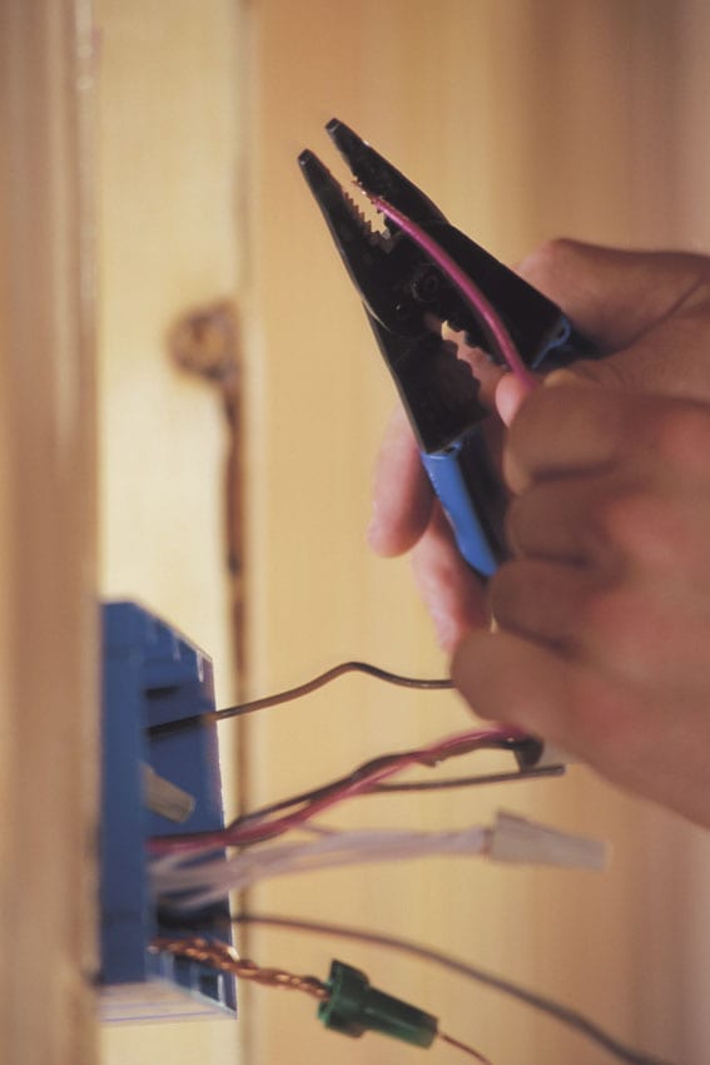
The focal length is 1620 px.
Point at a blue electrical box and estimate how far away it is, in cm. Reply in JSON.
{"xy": [127, 817], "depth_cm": 31.8}
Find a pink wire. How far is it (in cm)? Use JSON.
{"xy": [328, 800], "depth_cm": 37.6}
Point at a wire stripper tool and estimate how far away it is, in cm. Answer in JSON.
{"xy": [418, 333], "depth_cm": 41.5}
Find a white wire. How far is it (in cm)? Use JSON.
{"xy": [304, 860], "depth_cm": 34.5}
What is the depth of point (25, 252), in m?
0.313
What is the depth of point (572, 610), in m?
0.342
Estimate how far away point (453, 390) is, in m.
0.415
